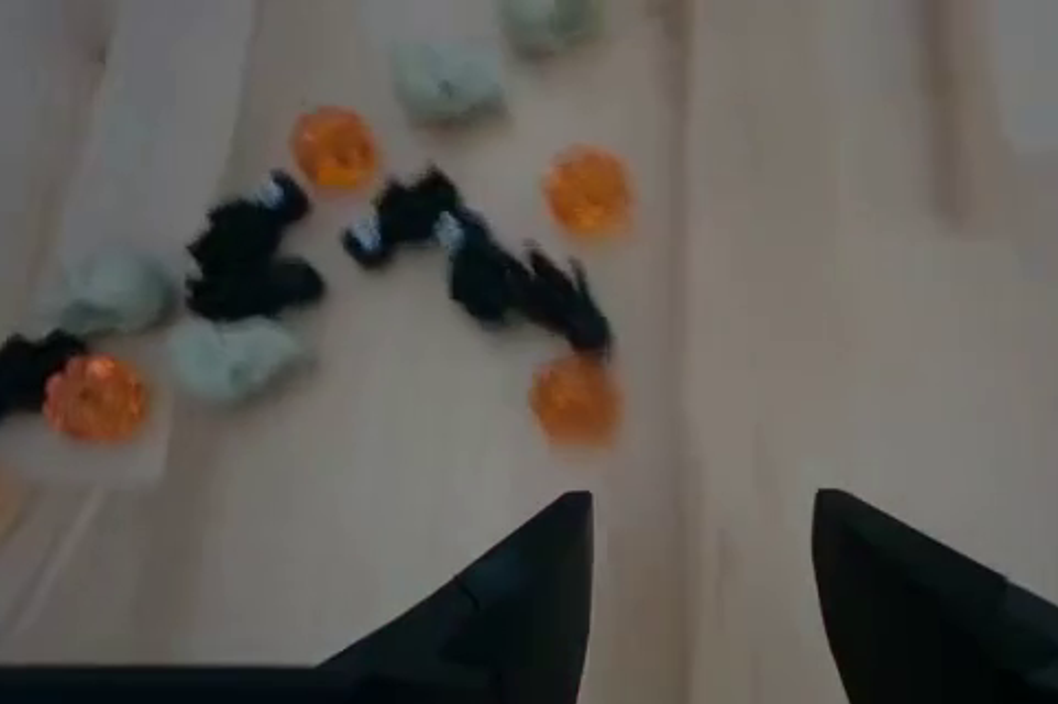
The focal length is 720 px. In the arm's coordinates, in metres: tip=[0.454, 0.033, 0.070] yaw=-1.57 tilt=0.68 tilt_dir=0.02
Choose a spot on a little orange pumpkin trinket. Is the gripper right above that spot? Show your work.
Little orange pumpkin trinket: pixel (100, 403)
Spot straight below the gripper: (672, 568)
Error right in the picture ≈ -0.151 m
Error up in the picture ≈ 0.042 m
Picture right, in the arm's axes = (cos(yaw), sin(yaw)) = (cos(-1.57), sin(-1.57)) = (0.001, -1.000)
Picture up, in the arm's axes = (-sin(yaw), cos(yaw)) = (1.000, 0.001)
Move = error right · picture right + error up · picture up = -0.151 · (0.001, -1.000) + 0.042 · (1.000, 0.001) = (0.042, 0.151) m
Target = tip + move = (0.454, 0.033) + (0.042, 0.151) = (0.496, 0.184) m
Distance to move = √(0.042² + 0.151²) = 0.157 m
Lined up (within 0.02 m)? 0.157 ≥ 0.02, so no
